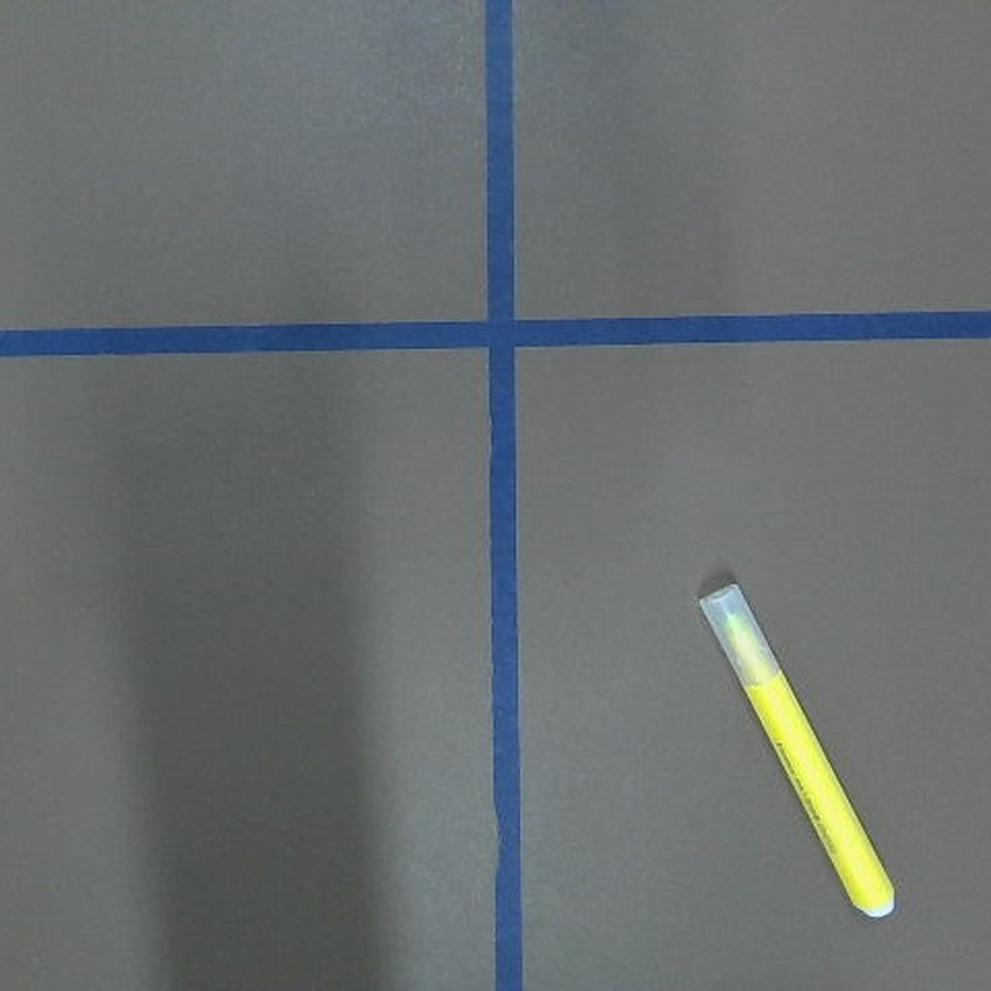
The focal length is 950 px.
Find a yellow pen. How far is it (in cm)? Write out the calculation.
Location: (795, 777)
Edges: (714, 583), (882, 914)
Apparent span = sqrt((882 - 714)^2 + (914 - 583)^2) = 371 px
Actual span: about 13.8 cm
Distance = focal length * actual span / apparent span = 950 * 13.8 / 371 = 35.3 cm
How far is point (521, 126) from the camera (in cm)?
35.9
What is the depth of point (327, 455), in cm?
36.5
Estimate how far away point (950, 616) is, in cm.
36.2
